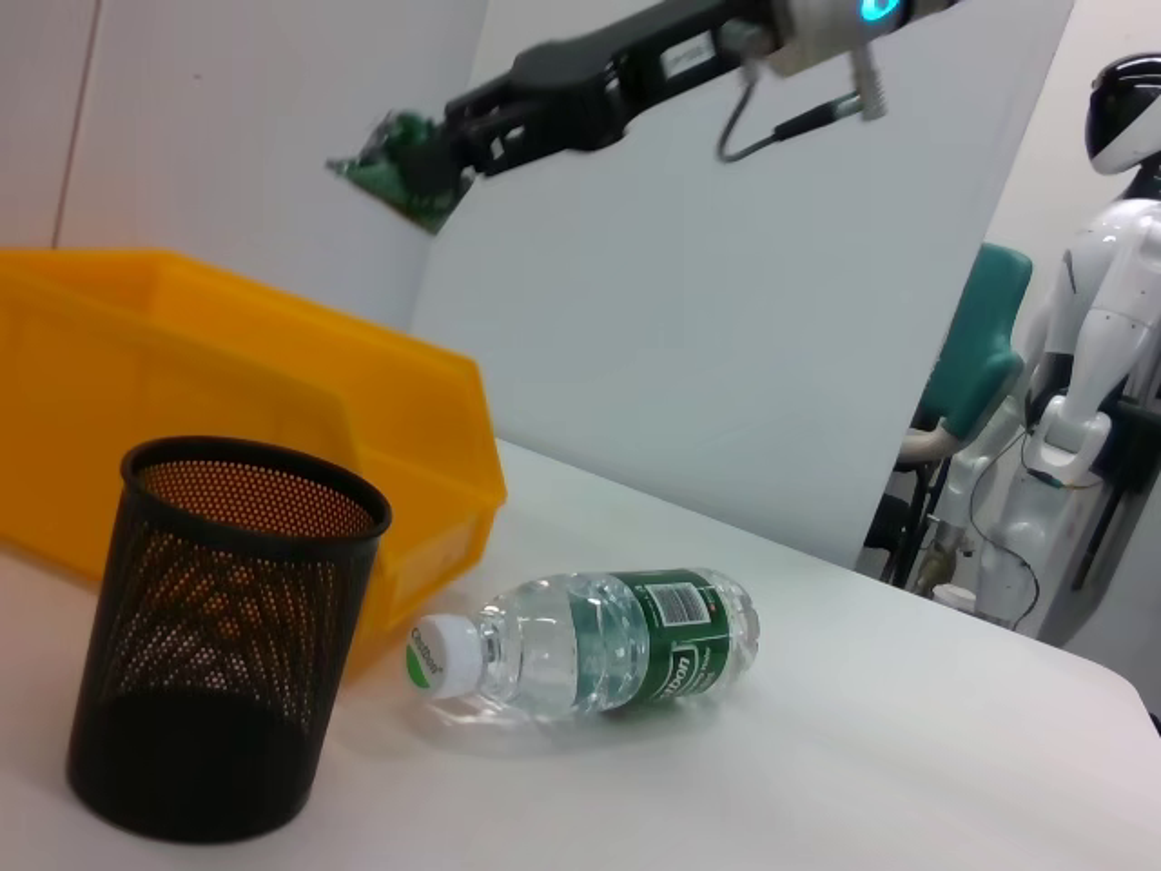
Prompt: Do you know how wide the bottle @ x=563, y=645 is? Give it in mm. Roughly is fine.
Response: 60

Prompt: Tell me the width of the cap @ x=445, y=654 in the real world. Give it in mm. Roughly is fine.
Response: 30

